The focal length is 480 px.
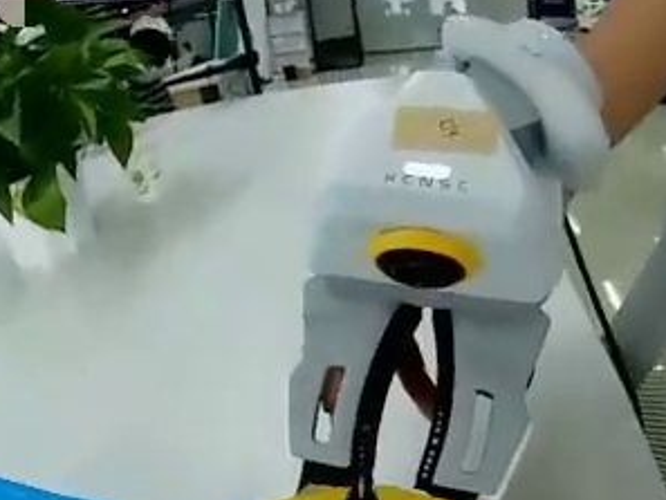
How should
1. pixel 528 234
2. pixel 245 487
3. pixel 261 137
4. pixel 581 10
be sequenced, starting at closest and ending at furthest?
1. pixel 528 234
2. pixel 245 487
3. pixel 261 137
4. pixel 581 10

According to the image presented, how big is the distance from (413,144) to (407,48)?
235.29 inches

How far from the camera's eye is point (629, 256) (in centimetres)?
189.4

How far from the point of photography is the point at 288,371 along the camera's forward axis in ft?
1.05

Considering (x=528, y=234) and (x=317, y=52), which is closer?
(x=528, y=234)

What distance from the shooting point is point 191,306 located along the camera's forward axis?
1.370 ft

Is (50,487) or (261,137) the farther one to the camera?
(261,137)

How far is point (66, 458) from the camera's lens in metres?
0.26

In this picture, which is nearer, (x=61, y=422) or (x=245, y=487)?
(x=245, y=487)

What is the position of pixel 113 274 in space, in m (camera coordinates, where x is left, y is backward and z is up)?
(0.252, -0.503, -0.026)

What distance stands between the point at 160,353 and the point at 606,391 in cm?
32.8

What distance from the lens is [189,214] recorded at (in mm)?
636

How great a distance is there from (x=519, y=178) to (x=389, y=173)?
0.03 meters

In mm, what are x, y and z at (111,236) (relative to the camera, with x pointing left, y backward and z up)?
(311, -613, 22)

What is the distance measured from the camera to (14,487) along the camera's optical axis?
18.3 centimetres

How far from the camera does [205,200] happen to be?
670 millimetres

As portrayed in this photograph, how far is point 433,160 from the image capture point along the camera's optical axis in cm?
10.3

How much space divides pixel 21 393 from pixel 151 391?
13.7 centimetres

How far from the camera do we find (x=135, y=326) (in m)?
0.40

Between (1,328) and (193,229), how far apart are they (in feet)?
0.89

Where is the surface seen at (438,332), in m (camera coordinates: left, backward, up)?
(-0.036, -0.159, -0.028)

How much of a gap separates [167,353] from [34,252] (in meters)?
0.34

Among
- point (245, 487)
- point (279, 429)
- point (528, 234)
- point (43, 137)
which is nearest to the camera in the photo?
point (528, 234)
